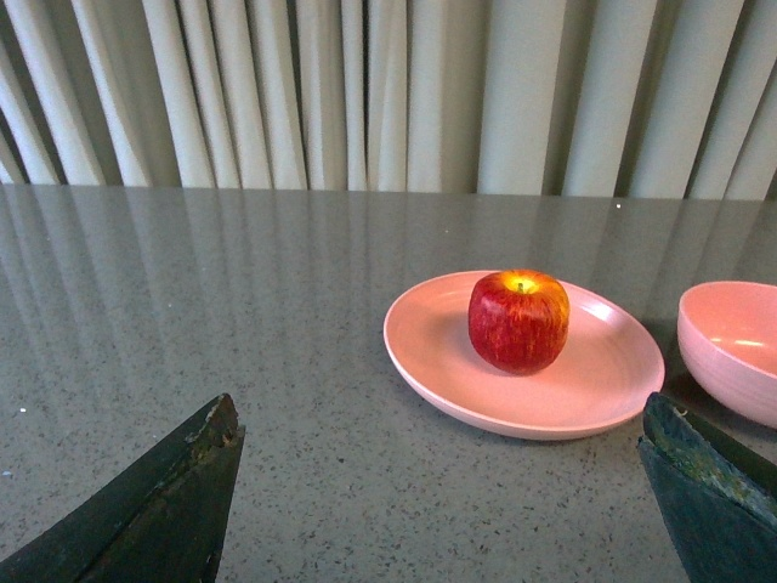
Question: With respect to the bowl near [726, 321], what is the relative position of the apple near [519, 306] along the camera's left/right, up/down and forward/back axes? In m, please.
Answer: left 0.175, up 0.012 and back 0.056

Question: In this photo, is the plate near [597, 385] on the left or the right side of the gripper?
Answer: right

